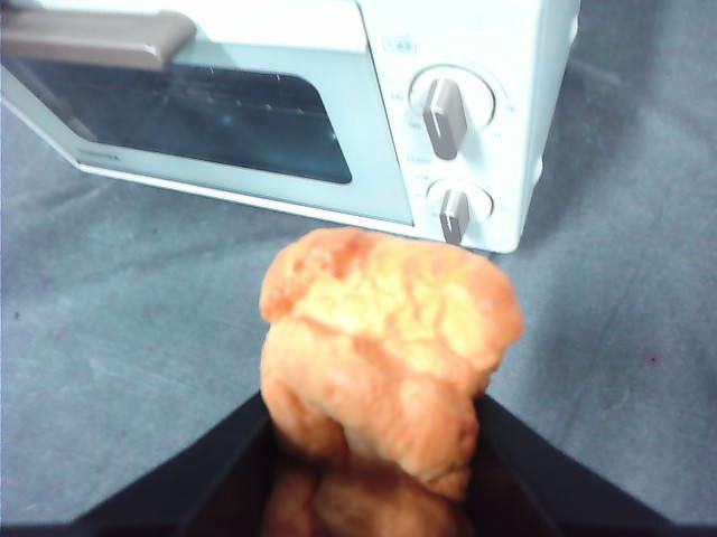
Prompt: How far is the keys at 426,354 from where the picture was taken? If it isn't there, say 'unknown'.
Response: unknown

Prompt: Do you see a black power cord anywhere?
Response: No.

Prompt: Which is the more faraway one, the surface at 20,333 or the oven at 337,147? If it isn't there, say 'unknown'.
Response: The surface at 20,333 is more distant.

